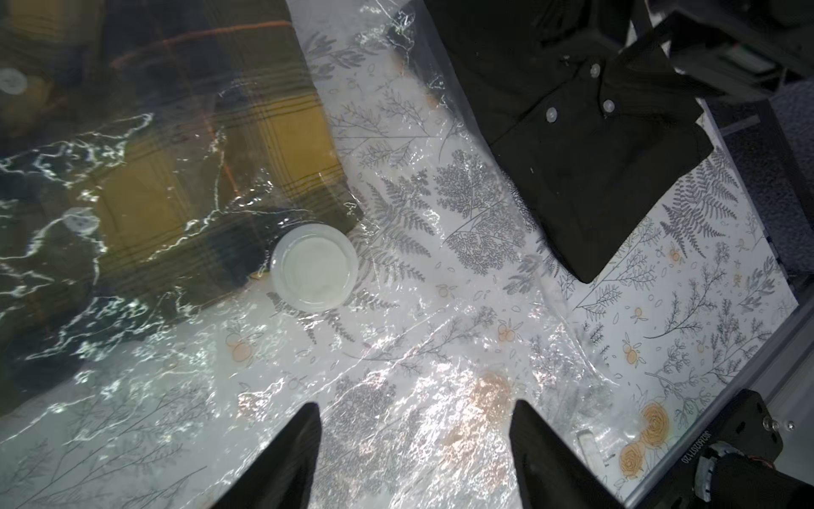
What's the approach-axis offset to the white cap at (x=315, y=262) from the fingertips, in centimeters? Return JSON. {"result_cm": 8.8}
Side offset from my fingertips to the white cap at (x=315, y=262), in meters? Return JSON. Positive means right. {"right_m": -0.057}
